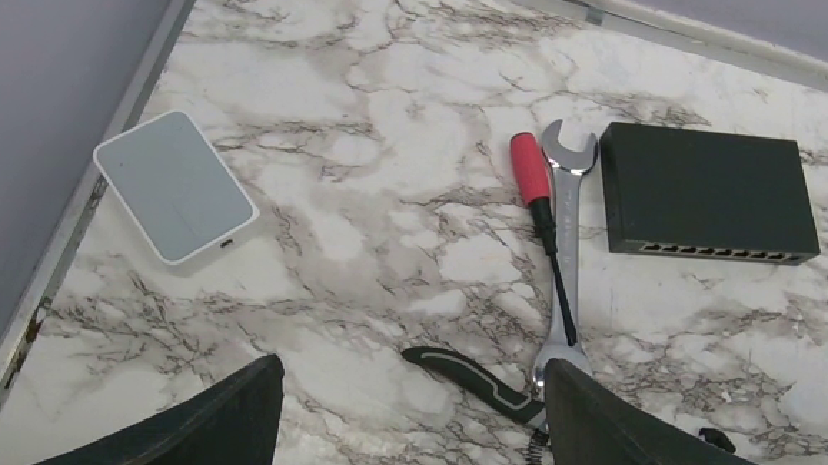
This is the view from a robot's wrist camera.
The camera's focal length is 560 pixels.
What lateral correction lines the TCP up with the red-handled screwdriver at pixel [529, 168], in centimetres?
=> 7.5 to the right
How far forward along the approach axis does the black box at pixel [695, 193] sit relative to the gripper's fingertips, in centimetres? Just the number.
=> 24.8
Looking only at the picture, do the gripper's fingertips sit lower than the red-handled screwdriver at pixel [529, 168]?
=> yes
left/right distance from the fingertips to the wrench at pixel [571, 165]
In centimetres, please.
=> 11.0 to the right
